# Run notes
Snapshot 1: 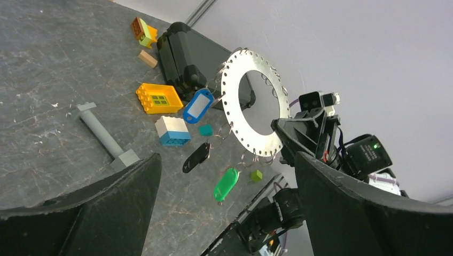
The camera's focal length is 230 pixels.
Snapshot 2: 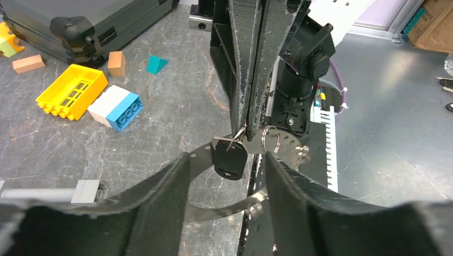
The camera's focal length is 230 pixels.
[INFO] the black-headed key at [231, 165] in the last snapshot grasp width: 2.2 centimetres
